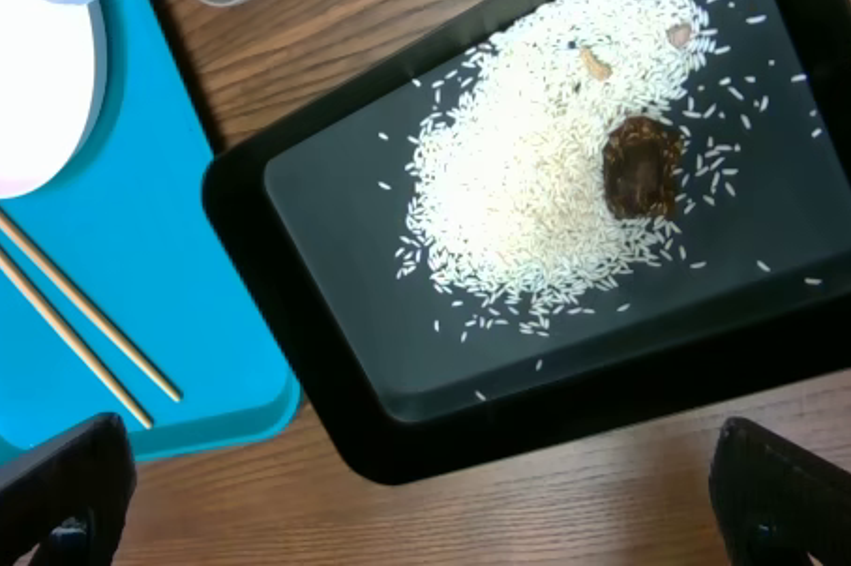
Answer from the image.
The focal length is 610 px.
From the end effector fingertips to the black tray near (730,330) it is 0.229 metres.
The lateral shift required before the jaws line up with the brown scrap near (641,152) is 0.094 metres right.
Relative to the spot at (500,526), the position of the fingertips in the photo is higher.
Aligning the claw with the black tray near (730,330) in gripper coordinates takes 0.140 metres right and 0.086 metres down.
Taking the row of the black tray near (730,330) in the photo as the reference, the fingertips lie below it.
